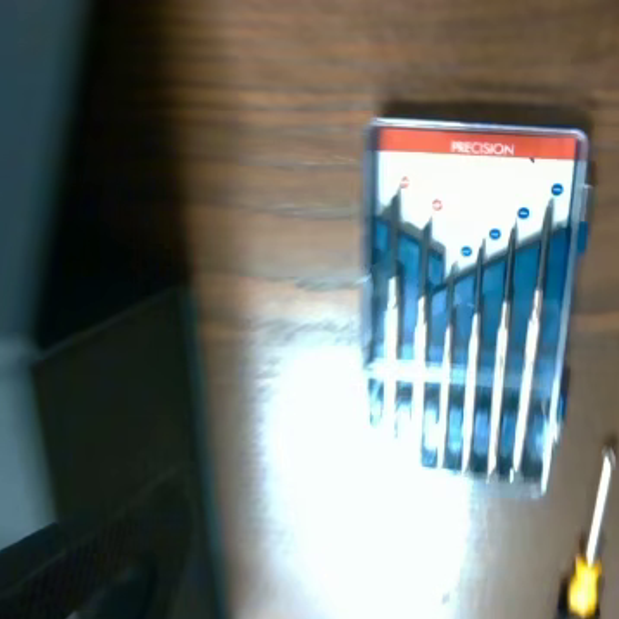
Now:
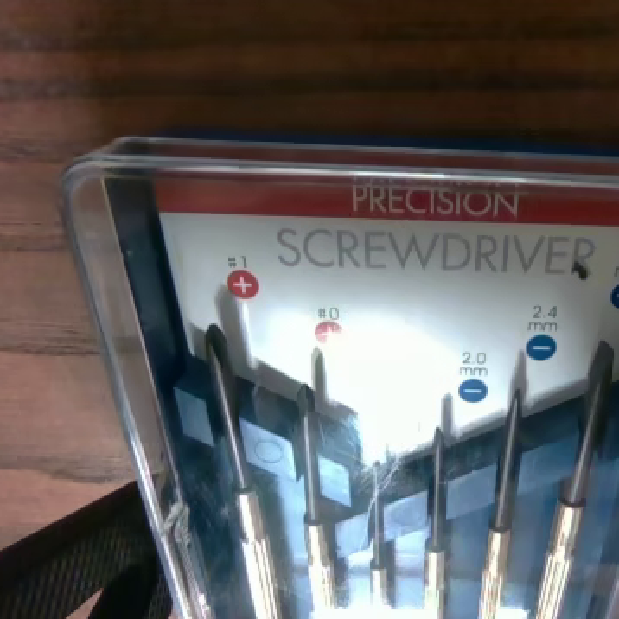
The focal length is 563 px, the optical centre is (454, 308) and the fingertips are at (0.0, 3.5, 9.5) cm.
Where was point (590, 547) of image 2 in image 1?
[547, 311]
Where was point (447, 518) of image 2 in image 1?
[482, 293]
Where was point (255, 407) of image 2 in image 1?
[403, 238]
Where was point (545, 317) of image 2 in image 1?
[525, 198]
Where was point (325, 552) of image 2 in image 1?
[423, 318]
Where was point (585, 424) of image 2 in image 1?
[541, 247]
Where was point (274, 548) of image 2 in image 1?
[400, 315]
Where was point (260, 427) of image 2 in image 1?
[405, 245]
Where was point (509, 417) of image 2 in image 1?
[505, 251]
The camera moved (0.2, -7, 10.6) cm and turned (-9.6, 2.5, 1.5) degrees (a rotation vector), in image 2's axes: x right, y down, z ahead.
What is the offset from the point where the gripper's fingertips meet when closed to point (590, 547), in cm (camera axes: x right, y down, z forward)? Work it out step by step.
In image 1: (547, 311)
Lens distortion: small
Without the rotation = (547, 311) rotated by (9.6, -2.5, -1.5) degrees = (522, 214)
Parallax in y = 214 - 547 = -333 px
Pixels from centre = 214 - 308 = -94 px
Depth = (focal length * move down - pixels from centre * move ahead) / parallax = (563 * (-7) - (-94) * 10.6) / (-333) = (-3941 - (-996.4)) / (-333) = -2944.6 / (-333) = 8.8 cm
Right of the camera = (x - centre x) * depth / focal length = (590 - 454) * 8.8 / 563 = 2.1 cm
Down from the camera = (y - centre y) * depth / focal length = (547 - 308) * 8.8 / 563 = 3.7 cm
Offset = (right, down, depth) - fingertips = (2.1, 3.7, 8.8) - (0.0, 3.5, 9.5) = (2.1, 0.2, -0.7) cm
Between the fingers? maybe
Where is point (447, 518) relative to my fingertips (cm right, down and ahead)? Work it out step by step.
In image 1: (482, 293)
Lens distortion: small
Without the rotation = (482, 293) rotated by (9.6, -2.5, -1.5) degrees = (456, 197)
Parallax in y = 197 - 518 = -321 px
Pixels from centre = 197 - 308 = -111 px
Depth = (focal length * move down - pixels from centre * move ahead) / parallax = (563 * (-7) - (-111) * 10.6) / (-321) = (-3941 - (-1176.6)) / (-321) = -2764.4 / (-321) = 8.6 cm
Right of the camera = (x - centre x) * depth / focal length = (447 - 454) * 8.6 / 563 = -0.1 cm
Down from the camera = (y - centre y) * depth / focal length = (518 - 308) * 8.6 / 563 = 3.2 cm
Offset = (right, down, depth) - fingertips = (-0.1, 3.2, 8.6) - (0.0, 3.5, 9.5) = (-0.1, -0.3, -0.9) cm
Between the fingers? yes
